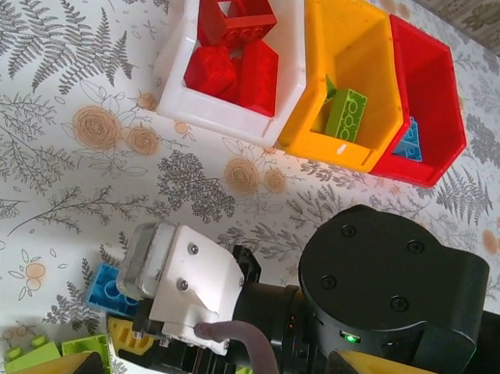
Question: If you stood in front of the camera facing into its lens, which hand would be on the side of the blue brick at 104,298: left or right?
Answer: right

Question: Suppose the blue brick at 104,298 gets flicked horizontally so it crosses the whole picture before leaving. Does it go left or right?
Answer: right

Question: If a banner gradually covered the image from the top down, which of the green brick at 349,103 or the blue brick at 104,298 would be hidden first?
Answer: the green brick

Question: Which answer, right or left, is the true side of the gripper where the green brick at 349,103 sits in the camera view?
Answer: right

